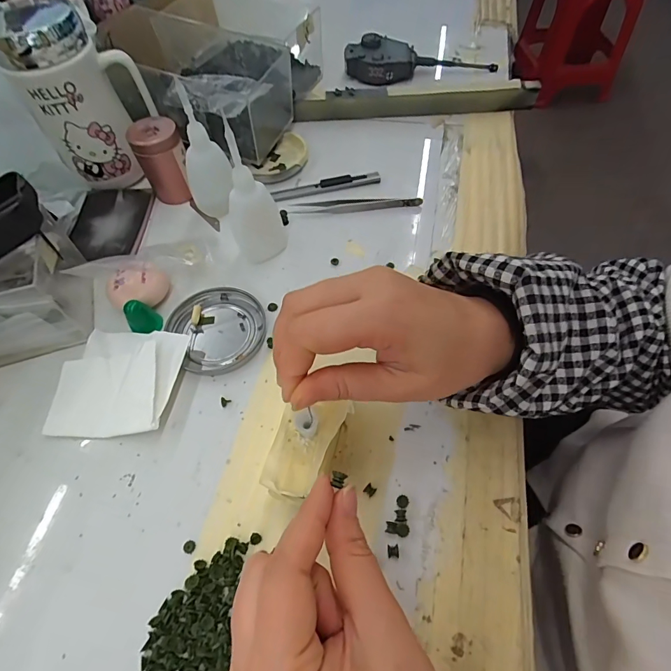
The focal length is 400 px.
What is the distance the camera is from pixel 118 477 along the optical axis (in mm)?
273

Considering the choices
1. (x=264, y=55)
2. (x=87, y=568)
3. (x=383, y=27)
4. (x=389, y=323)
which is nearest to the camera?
(x=389, y=323)

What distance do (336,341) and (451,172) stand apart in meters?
0.315

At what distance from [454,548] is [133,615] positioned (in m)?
0.193

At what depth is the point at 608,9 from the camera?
1.569 metres

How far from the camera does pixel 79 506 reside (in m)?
0.265

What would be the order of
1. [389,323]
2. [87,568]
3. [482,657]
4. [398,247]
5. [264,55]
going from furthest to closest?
1. [264,55]
2. [398,247]
3. [87,568]
4. [482,657]
5. [389,323]

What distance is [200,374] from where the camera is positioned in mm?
310

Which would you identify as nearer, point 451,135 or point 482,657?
point 482,657

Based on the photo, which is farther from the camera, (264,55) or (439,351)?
(264,55)

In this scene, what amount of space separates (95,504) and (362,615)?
0.205 meters

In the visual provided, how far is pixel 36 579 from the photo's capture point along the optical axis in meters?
0.241

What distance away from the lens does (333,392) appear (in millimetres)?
200

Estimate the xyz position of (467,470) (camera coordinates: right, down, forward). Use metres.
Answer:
(0.089, 0.091, 0.260)

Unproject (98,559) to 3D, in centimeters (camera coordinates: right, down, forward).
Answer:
(-14.6, 13.9, 24.5)

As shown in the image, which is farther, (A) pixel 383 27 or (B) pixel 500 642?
(A) pixel 383 27

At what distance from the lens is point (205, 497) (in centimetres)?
26.2

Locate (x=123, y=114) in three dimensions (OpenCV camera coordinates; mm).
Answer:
(-209, -216, 416)

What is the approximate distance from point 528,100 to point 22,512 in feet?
1.968

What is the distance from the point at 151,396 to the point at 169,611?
13.5 cm

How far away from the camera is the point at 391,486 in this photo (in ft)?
0.844

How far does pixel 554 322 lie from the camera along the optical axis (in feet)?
0.672

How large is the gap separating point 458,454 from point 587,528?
11.9cm
